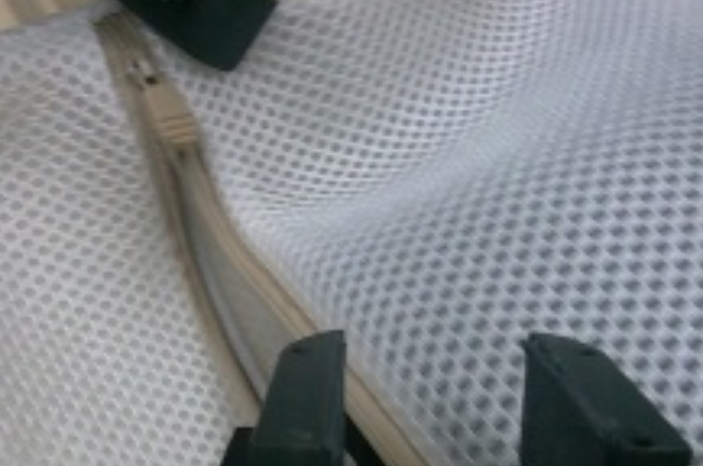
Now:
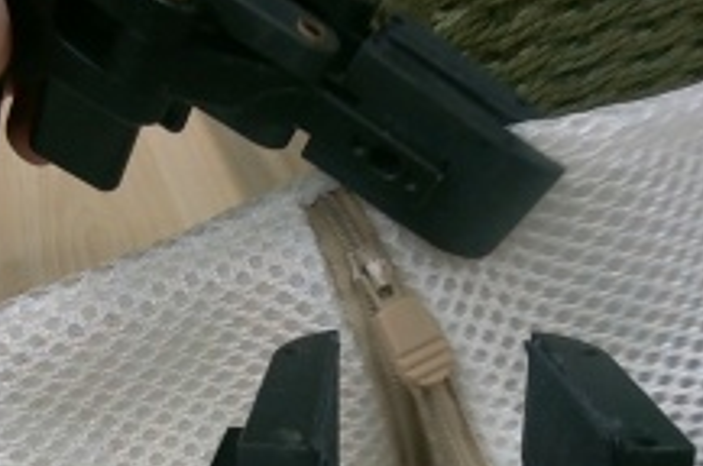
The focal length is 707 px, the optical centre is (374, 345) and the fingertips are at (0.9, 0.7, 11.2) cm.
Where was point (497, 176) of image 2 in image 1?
out of view
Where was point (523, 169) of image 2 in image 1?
out of view
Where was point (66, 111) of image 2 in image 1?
out of view
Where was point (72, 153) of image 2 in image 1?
out of view
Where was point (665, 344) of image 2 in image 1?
[359, 141]
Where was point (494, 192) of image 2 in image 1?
[227, 12]
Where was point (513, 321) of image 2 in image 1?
[249, 117]
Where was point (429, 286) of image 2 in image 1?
[186, 87]
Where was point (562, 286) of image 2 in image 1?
[283, 94]
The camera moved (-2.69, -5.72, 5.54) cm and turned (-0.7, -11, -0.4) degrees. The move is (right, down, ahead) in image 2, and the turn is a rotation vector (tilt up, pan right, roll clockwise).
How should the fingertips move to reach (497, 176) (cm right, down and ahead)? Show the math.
Same point in image 1: out of view, so can't triangulate
Estimated depth ≈ 11.9 cm
Right of the camera = (x - centre x) · depth / focal length = (497 - 374) · 11.9 / 707 = 2.1 cm
Down from the camera = (y - centre y) · depth / focal length = (176 - 345) · 11.9 / 707 = -2.8 cm
From the fingertips = (right, down, depth) - fingertips = (2.1, -2.8, 11.9) - (0.9, 0.7, 11.2) = (1.2, -3.5, 0.7) cm
Between the fingers? no
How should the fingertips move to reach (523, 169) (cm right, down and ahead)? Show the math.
Same point in image 1: out of view, so can't triangulate
Estimated depth ≈ 11.9 cm
Right of the camera = (x - centre x) · depth / focal length = (523 - 374) · 11.9 / 707 = 2.5 cm
Down from the camera = (y - centre y) · depth / focal length = (169 - 345) · 11.9 / 707 = -3.0 cm
From the fingertips = (right, down, depth) - fingertips = (2.5, -3.0, 11.9) - (0.9, 0.7, 11.2) = (1.6, -3.7, 0.7) cm
Between the fingers? no
